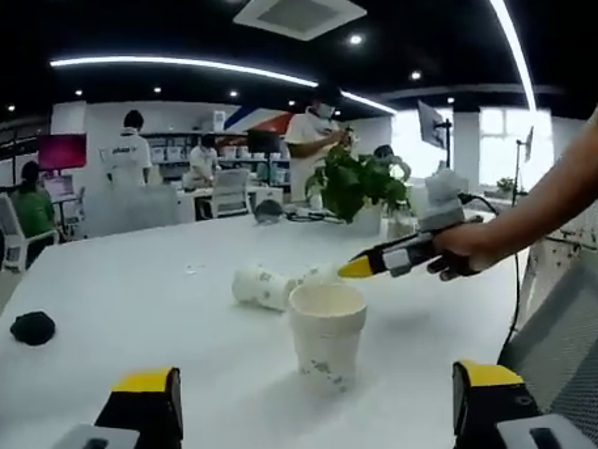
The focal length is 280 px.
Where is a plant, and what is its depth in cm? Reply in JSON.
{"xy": [348, 181], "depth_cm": 84.3}
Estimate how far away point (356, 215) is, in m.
0.94
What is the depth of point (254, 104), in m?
5.31
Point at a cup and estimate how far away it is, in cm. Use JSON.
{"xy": [327, 358], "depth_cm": 23.5}
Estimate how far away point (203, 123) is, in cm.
496.0
